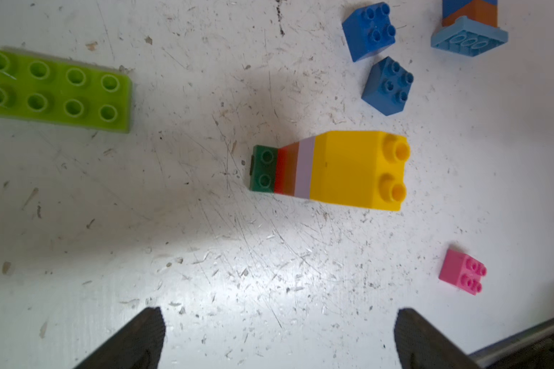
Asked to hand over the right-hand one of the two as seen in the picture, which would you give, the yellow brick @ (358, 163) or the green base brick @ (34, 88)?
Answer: the yellow brick
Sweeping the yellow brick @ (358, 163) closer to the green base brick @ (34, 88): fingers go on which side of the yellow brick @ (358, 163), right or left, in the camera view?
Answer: right
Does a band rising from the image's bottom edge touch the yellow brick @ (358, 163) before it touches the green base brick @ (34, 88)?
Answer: yes
